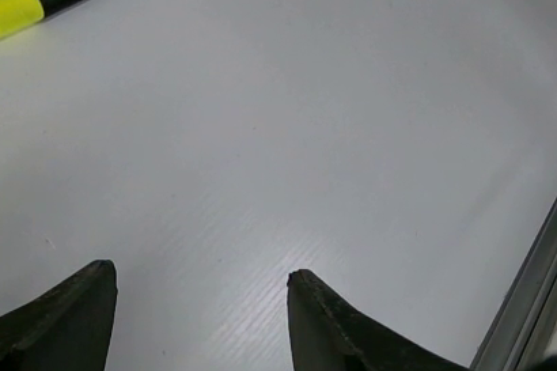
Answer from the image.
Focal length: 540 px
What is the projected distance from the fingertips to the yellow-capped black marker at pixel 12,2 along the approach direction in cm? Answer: Approximately 17.7 centimeters.
